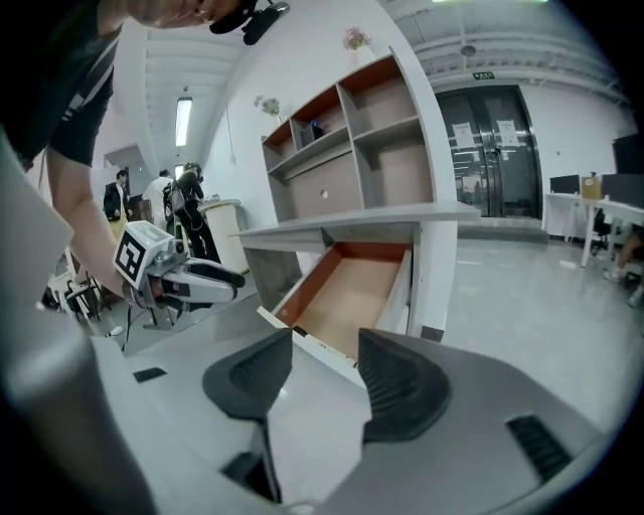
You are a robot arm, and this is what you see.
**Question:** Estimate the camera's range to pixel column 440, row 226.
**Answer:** Approx. 34.2 centimetres.

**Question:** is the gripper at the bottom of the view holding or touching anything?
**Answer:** it doesn't seem to be holding anything, as there's nothing visible between its open jaws.

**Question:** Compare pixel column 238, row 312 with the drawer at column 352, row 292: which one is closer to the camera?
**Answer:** The drawer at column 352, row 292.

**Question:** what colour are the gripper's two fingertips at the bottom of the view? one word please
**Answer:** black

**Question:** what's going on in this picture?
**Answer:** a gripper with dark jaws is in front of a desk with shelves and an open drawer, with a person holding another gripper on the left and more people in the room behind.

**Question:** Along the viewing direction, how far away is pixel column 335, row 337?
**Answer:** Approx. 16.7 centimetres.

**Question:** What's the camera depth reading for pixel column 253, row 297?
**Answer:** Approx. 73.3 centimetres.

